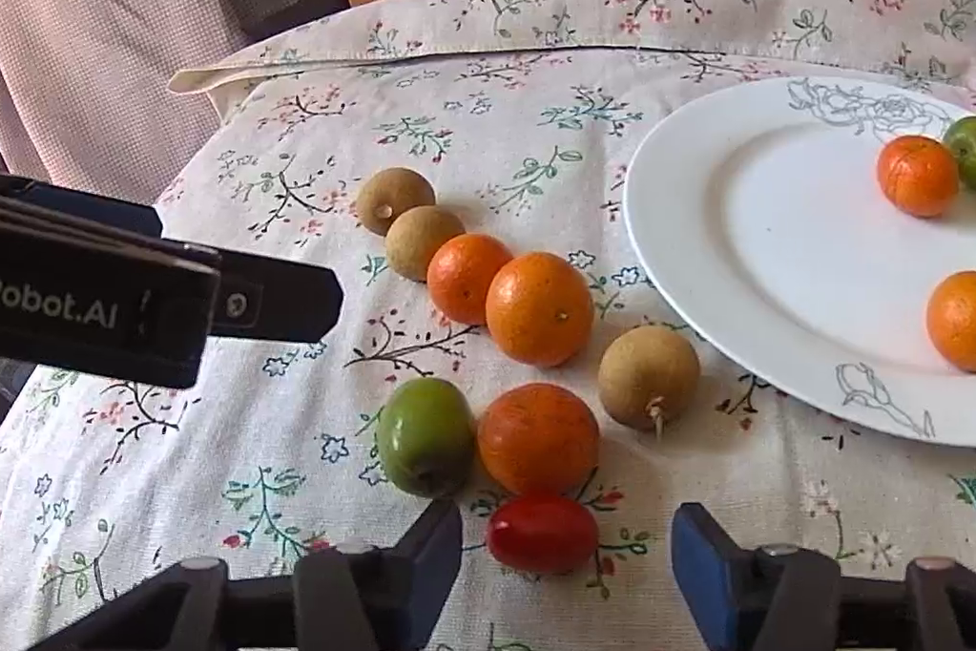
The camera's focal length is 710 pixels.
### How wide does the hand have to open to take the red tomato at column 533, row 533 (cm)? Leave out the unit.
2.7

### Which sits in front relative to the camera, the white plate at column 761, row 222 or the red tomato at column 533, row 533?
red tomato

